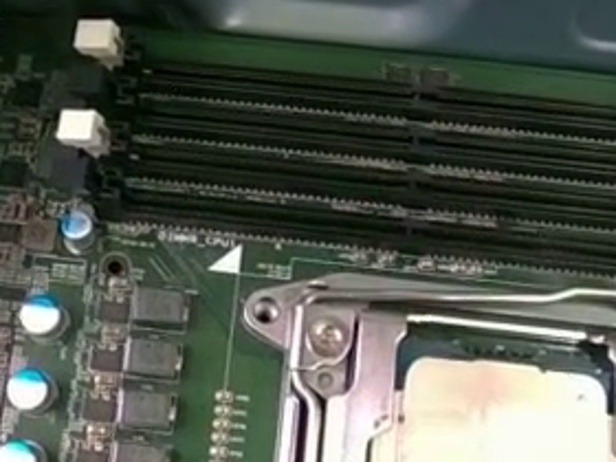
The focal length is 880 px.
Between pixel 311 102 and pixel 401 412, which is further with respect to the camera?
pixel 311 102

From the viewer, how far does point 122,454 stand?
6.43 inches

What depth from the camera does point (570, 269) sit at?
19.0 centimetres

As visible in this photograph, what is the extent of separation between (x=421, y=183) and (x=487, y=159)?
15 millimetres

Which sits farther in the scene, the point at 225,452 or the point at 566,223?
the point at 566,223

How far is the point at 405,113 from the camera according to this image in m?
0.195

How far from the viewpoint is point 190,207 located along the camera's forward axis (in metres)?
0.185

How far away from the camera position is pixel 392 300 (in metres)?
0.180

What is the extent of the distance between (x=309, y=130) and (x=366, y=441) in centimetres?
6.7

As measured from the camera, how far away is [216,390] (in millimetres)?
175

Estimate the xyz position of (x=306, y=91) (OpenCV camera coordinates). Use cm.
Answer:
(-0.1, -3.0, 19.4)

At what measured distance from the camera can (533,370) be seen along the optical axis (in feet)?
0.578

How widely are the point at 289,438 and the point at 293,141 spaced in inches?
2.48

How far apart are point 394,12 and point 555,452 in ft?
0.320

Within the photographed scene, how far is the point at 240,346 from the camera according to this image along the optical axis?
7.03 inches

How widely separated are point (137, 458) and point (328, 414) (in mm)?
38

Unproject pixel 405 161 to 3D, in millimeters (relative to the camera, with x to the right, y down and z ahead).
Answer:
(20, -15, 193)

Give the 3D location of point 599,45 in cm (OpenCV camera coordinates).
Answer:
(6.2, -4.0, 20.0)

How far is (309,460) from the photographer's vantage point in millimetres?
169

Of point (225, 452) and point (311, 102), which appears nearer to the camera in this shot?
point (225, 452)

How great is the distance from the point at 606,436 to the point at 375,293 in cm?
5.2
